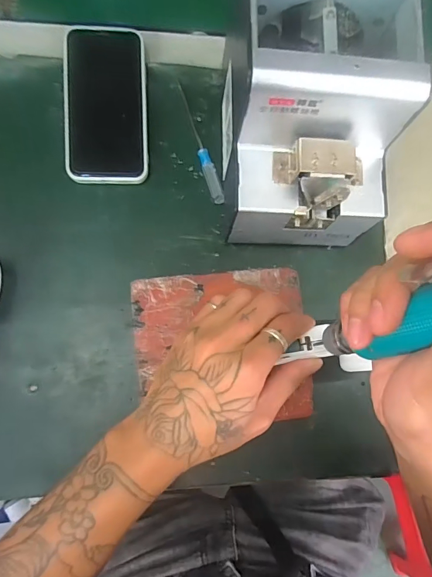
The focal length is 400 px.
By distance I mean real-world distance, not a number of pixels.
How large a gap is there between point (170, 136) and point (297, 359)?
253 millimetres

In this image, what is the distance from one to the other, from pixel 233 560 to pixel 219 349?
315 mm

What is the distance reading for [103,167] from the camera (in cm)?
39.2

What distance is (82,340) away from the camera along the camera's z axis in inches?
14.01

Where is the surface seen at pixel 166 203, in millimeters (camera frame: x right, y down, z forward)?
(-47, -79, 399)

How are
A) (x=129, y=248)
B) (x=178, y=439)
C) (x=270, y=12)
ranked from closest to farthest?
(x=178, y=439) → (x=270, y=12) → (x=129, y=248)

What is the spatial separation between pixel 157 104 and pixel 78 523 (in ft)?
1.213

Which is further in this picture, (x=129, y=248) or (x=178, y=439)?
(x=129, y=248)

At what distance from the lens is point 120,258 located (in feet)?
1.247

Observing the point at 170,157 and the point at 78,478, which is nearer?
the point at 78,478

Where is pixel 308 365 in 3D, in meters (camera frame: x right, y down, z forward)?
(0.070, 0.059, 0.296)

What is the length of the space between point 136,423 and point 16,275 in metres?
0.182

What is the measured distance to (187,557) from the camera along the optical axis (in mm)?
427

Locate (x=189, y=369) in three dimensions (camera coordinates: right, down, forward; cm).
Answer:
(-1.7, 5.5, 26.2)

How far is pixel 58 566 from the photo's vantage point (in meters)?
0.240

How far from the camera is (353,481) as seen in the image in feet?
1.660

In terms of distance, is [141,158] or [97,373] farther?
[141,158]

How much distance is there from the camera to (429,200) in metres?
0.440

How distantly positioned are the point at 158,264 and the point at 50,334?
0.378 ft

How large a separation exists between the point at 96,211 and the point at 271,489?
1.352 feet

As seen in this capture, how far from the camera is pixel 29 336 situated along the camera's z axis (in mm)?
350

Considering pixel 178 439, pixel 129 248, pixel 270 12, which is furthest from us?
pixel 129 248

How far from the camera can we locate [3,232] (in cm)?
37.0
